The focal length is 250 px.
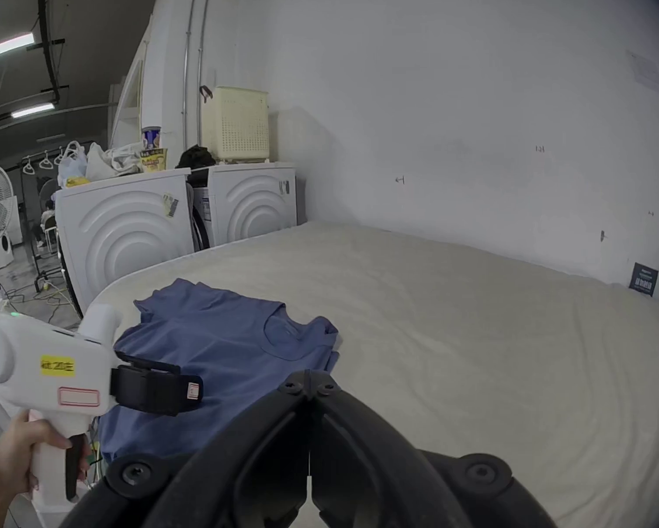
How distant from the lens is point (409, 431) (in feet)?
0.785

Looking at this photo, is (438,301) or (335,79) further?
(335,79)

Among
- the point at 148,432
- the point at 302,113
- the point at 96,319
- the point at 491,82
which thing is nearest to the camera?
the point at 96,319

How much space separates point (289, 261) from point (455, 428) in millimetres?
612

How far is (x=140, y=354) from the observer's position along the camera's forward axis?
323mm

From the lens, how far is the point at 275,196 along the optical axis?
4.203 feet

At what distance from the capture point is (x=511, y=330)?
1.303 ft

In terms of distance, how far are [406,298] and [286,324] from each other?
269 millimetres

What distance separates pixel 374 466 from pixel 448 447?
0.255m

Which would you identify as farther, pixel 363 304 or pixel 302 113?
pixel 302 113

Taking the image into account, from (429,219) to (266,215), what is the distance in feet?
2.678

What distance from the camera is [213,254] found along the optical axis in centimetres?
80.8

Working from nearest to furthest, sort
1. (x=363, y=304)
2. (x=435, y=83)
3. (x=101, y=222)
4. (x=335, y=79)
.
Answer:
1. (x=363, y=304)
2. (x=101, y=222)
3. (x=435, y=83)
4. (x=335, y=79)

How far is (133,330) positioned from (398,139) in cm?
123.5

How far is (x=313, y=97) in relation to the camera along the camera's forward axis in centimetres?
127.5

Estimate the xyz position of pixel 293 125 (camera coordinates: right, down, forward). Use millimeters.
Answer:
(-215, -893, 1430)

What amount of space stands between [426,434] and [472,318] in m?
0.288

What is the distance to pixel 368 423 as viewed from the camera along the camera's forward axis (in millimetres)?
68

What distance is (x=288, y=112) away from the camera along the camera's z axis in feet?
4.691

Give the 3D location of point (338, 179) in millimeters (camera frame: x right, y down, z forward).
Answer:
(58, -476, 1348)

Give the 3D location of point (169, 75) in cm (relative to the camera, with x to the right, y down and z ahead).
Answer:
(-115.8, -142.4, 122.9)

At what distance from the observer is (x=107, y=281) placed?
2.235ft

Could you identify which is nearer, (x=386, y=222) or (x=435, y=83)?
(x=435, y=83)
